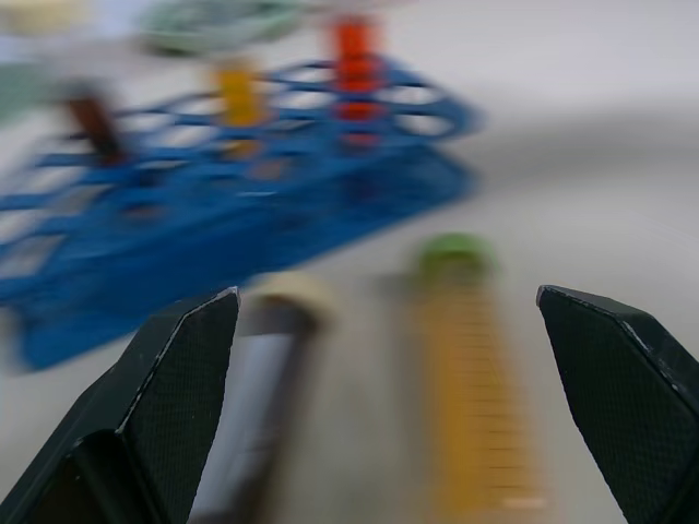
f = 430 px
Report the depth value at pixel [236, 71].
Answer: Approx. 22.2 cm
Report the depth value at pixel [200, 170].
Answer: Approx. 21.3 cm
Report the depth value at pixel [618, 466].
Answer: Approx. 7.2 cm
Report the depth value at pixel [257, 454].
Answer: Approx. 13.0 cm
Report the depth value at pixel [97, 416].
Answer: Approx. 5.7 cm
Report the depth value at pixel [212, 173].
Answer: Approx. 20.9 cm
